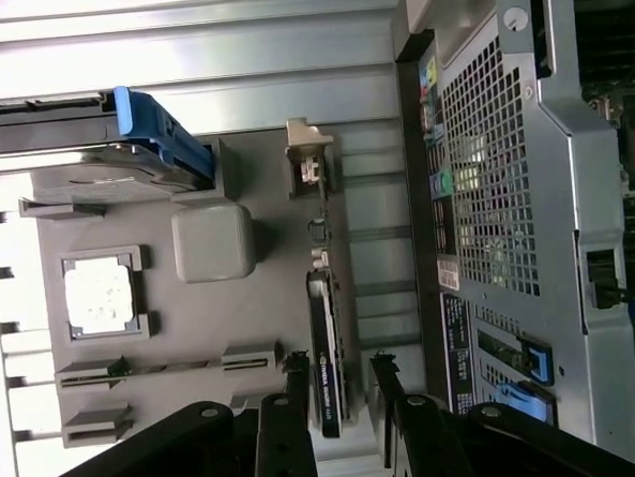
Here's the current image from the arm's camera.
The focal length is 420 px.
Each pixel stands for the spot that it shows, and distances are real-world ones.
Work out how far pixel (408, 185) is from pixel (146, 327). No need to be exact.

203 millimetres.

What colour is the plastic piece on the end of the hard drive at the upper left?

It is blue.

In the actual world, the tray seen at (266, 303) is how far from the graphics card seen at (327, 359)? No need to be exact.

86 millimetres.

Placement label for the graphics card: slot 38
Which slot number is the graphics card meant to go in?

Slot 38

I'd like the distance from the camera to the graphics card seen at (327, 359). No need to be exact.

226 millimetres.

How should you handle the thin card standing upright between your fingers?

Hold it gently by its edges and avoid pressing on its circuitry or contacts.

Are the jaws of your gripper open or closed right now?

Open

